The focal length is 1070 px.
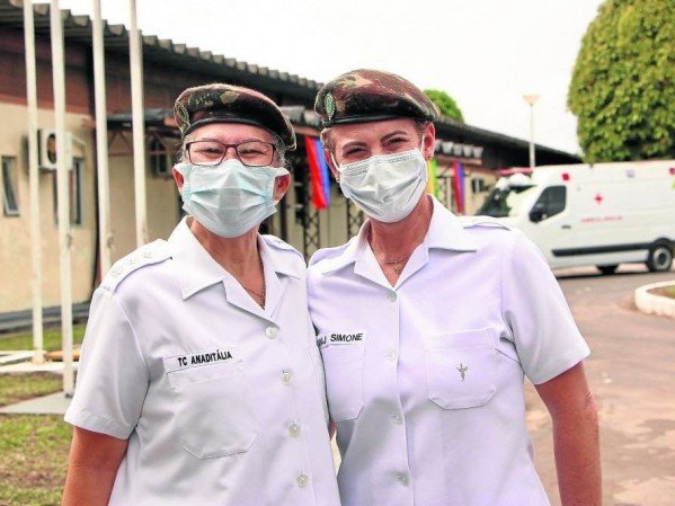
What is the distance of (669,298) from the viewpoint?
1592 cm

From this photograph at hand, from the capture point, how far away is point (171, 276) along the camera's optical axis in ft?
8.07

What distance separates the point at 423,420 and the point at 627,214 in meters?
21.6

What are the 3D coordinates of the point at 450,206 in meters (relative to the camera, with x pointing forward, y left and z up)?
(30.22, -3.19, 1.31)

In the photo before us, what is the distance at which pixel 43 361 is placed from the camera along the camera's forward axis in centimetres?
1110

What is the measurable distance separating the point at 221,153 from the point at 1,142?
1498 centimetres

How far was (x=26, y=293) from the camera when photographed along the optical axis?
17209 mm

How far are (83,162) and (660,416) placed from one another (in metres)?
13.0

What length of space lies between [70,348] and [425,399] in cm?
695

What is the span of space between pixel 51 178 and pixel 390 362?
16.0 m

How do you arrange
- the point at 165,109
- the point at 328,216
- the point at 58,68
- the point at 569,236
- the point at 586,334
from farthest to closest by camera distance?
the point at 328,216, the point at 569,236, the point at 165,109, the point at 586,334, the point at 58,68

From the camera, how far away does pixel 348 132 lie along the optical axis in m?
2.67

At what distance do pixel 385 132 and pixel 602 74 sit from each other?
34500 mm

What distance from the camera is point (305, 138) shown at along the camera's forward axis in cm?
1996

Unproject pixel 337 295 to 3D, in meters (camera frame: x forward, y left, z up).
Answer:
(2.66, 0.00, -0.11)

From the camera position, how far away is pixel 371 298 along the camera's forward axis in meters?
2.60

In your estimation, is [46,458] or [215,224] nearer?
[215,224]

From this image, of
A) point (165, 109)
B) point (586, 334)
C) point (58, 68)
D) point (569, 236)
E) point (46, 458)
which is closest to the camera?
point (46, 458)

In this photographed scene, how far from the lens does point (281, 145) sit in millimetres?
2747

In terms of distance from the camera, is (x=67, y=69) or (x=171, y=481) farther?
(x=67, y=69)

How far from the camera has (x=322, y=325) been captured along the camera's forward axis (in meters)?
2.63

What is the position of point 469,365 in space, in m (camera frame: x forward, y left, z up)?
(2.47, -0.30, -0.26)

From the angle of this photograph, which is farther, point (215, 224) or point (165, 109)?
point (165, 109)
